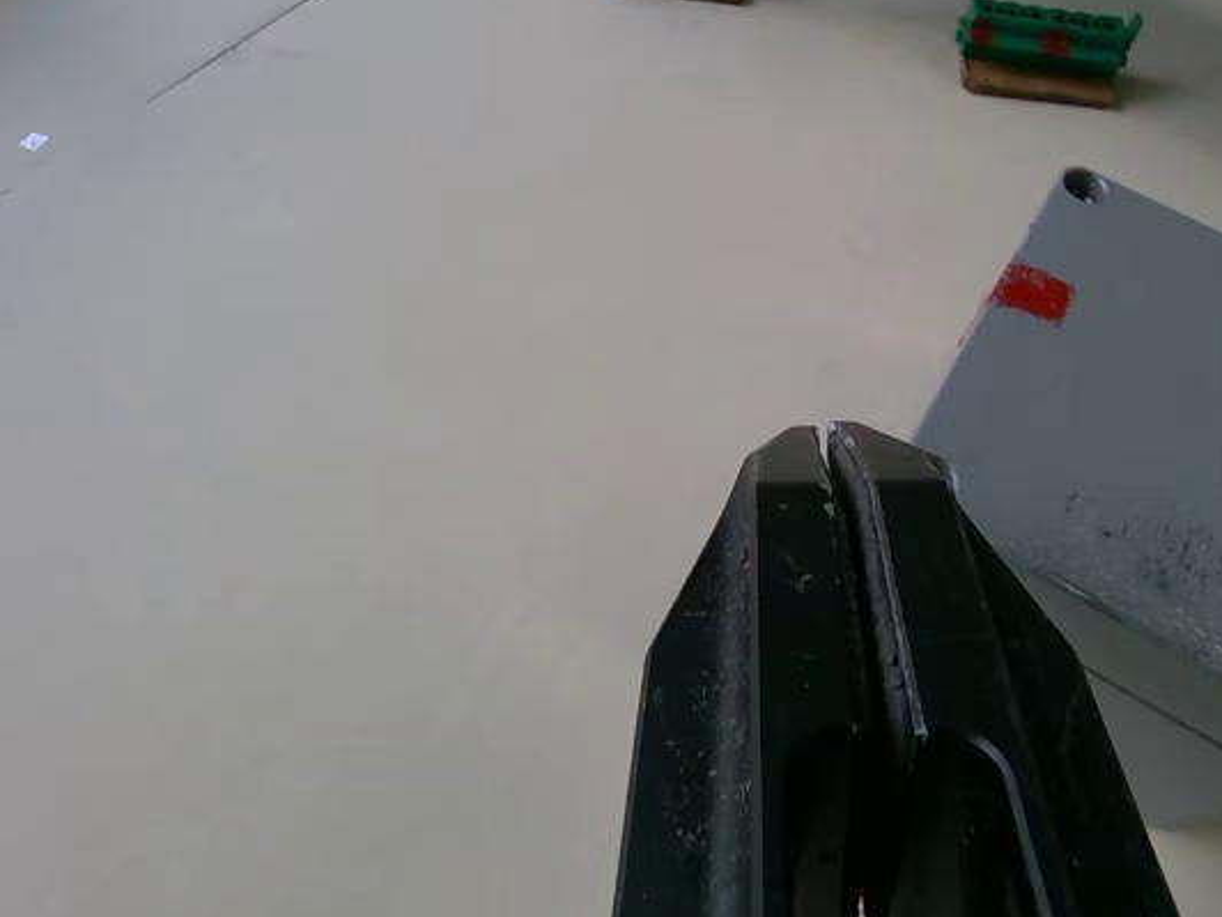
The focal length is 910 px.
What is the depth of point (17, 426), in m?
0.168
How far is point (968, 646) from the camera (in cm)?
6.2
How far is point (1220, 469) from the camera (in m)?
0.121
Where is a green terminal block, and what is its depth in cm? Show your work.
Pixel: (1023, 35)
Endpoints: (959, 29), (1128, 47)
Apparent size = √((1128 - 959)² + (47 - 29)²) = 170 px
Real size ≈ 4.7 cm
Distance from the camera = focal length · real size / apparent size = 910 · 4.7 / 170 = 25.2 cm
